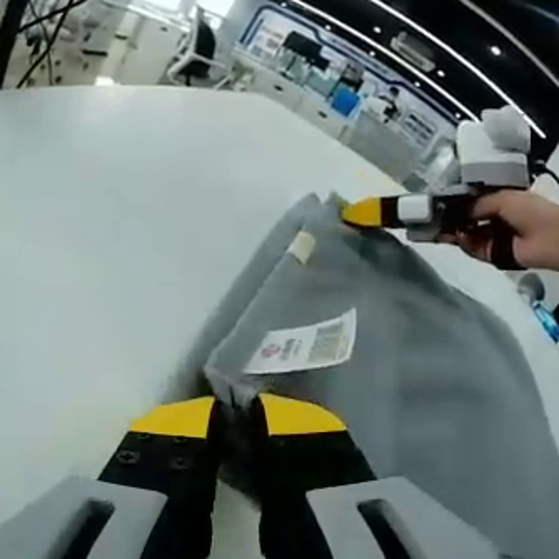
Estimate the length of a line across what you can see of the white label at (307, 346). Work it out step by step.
Physical size ~ 4.7 cm
Endpoints: (245, 364), (355, 333)
Apparent size = sqrt((355 - 245)**2 + (364 - 333)**2) = 114 px
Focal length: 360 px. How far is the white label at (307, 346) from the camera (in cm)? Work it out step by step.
Depth = focal length * physical size / apparent size = 360 * 4.7 / 114 = 14.8 cm
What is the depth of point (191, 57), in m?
2.033
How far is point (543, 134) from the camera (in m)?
4.047
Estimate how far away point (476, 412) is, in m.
0.194
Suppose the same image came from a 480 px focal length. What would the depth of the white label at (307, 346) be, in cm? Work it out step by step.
Depth = focal length * physical size / apparent size = 480 * 4.7 / 114 = 19.8 cm
